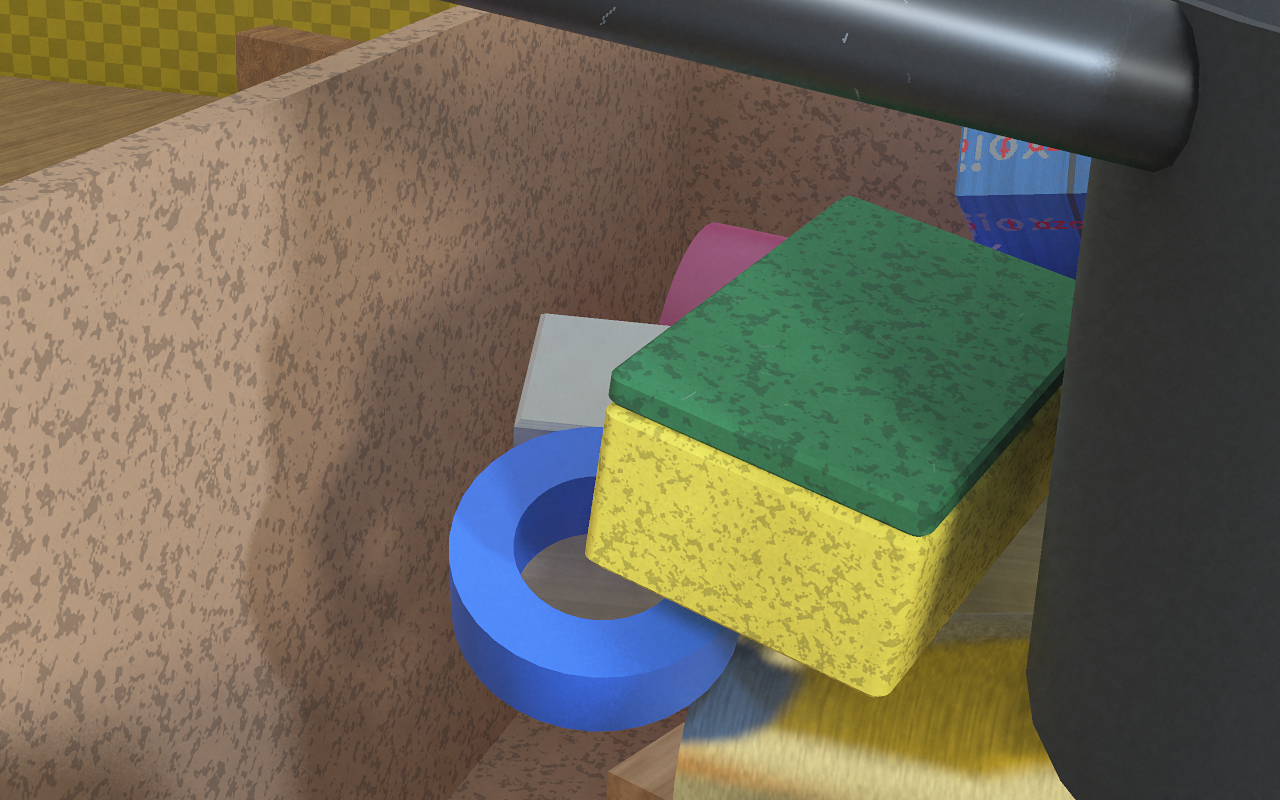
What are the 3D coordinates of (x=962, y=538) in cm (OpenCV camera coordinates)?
(5.2, 2.2, 31.9)

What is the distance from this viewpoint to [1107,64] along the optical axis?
0.241 m

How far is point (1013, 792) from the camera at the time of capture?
1.093 feet

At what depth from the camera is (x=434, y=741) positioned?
0.529 m

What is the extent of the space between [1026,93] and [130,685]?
21.7 centimetres

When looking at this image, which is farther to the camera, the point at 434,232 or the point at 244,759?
the point at 434,232

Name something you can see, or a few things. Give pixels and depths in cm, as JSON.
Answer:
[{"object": "sponge", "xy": [837, 440], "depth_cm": 30.7}]

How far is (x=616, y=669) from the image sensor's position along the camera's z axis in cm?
34.4

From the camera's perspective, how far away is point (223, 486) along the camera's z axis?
1.295 ft

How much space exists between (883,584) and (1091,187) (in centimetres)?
6.8

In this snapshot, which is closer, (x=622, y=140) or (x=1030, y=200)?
(x=1030, y=200)

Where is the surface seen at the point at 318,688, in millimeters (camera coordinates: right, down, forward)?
(-74, 67, 454)

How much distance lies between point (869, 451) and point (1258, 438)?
78 mm

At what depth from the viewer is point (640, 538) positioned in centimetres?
32.6

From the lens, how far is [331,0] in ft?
12.460

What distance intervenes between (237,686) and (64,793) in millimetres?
61

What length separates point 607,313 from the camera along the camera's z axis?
0.603m
